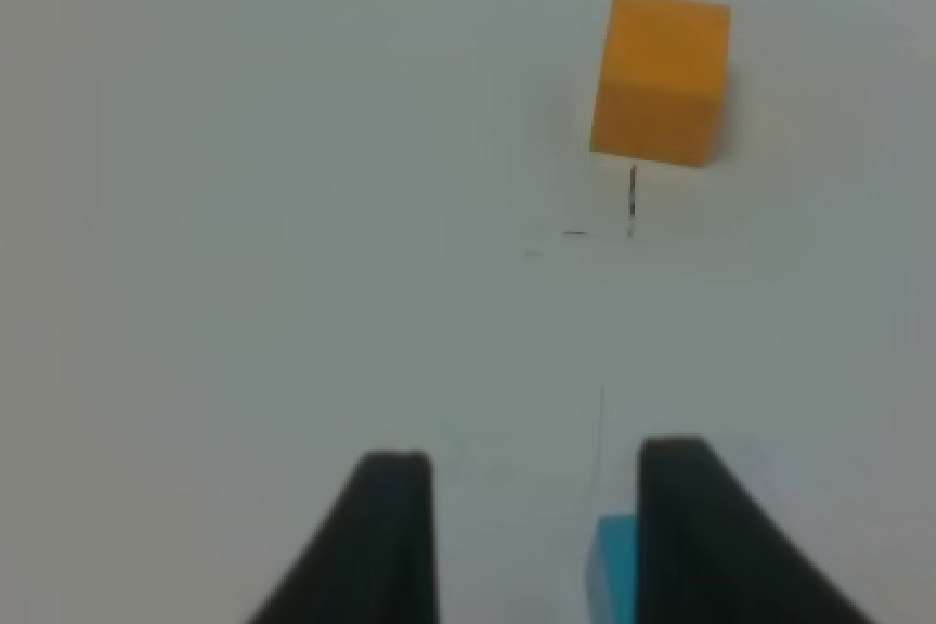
Question: Do you need to move left to be aligned with the loose blue cube at x=609, y=601?
Answer: no

Question: How far off is the loose blue cube at x=609, y=601 from whoever took this picture?
Answer: 330 mm

